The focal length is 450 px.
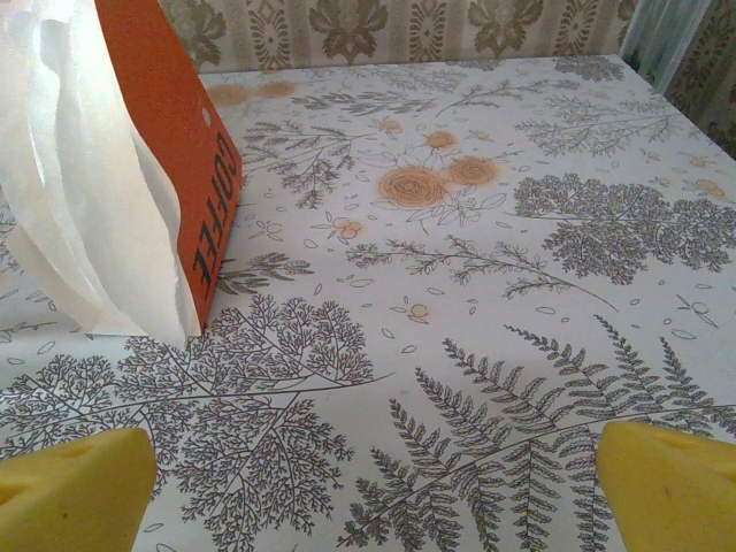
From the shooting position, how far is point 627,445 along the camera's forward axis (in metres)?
0.085

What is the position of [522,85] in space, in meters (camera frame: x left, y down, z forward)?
(-0.122, -0.153, 0.359)

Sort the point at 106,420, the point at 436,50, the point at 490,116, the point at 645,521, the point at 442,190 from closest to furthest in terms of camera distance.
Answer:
1. the point at 645,521
2. the point at 106,420
3. the point at 442,190
4. the point at 490,116
5. the point at 436,50

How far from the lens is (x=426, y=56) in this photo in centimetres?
42.5

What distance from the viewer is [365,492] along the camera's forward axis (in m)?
0.157

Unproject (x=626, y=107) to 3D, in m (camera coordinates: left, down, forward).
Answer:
(-0.192, -0.127, 0.336)

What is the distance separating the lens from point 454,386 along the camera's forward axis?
0.184m

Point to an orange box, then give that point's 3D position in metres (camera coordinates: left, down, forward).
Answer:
[173, 115], at (0.083, -0.067, 0.186)

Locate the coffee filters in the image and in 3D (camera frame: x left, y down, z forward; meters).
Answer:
(69,173), at (0.103, -0.035, 0.152)

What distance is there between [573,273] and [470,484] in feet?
0.394

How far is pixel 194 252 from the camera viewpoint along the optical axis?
0.617ft

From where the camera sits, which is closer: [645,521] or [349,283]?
[645,521]

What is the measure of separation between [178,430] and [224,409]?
0.060ft

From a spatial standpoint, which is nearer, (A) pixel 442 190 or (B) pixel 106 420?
(B) pixel 106 420

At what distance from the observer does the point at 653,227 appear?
24.7 centimetres

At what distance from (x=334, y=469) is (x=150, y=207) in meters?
0.114

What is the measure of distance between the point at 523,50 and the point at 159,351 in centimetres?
41.8

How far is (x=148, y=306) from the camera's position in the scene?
7.08 inches

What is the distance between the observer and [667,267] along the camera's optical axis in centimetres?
22.7
